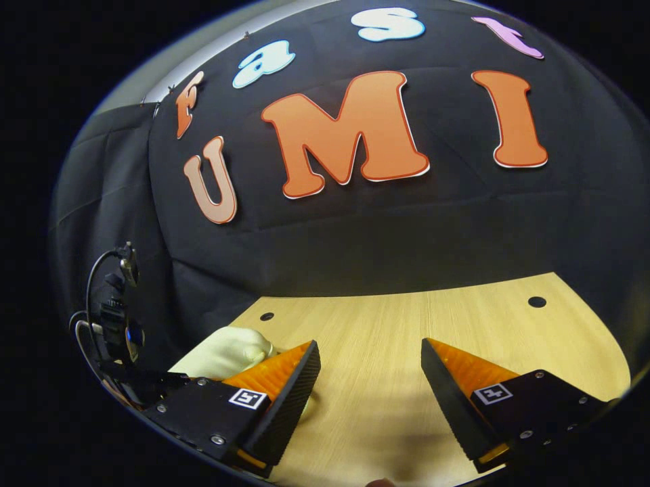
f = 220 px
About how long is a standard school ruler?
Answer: About 30 centimetres.
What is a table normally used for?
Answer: A table is normally used for putting things on, such as when working or eating.
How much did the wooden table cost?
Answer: The photo can't show that.
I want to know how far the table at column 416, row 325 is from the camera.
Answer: That's 0.464 metres.
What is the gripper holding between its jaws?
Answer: The gripper isn't holding anything between its jaws.
